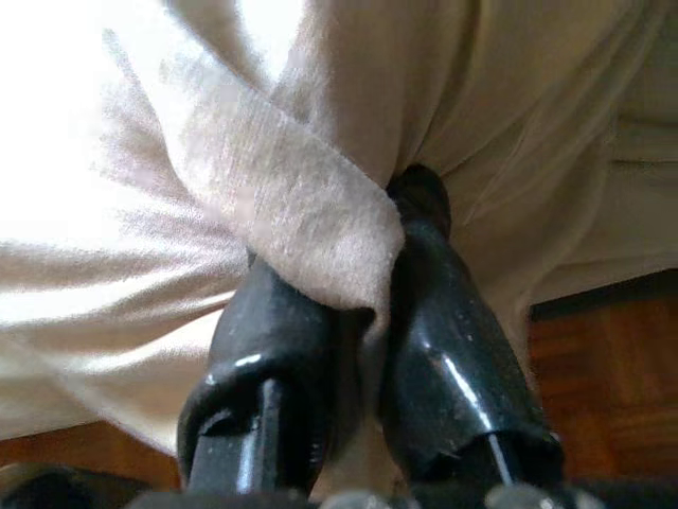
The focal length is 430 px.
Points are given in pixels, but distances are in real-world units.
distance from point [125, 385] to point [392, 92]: 10 cm
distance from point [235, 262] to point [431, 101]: 5 cm
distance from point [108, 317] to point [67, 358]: 3 cm
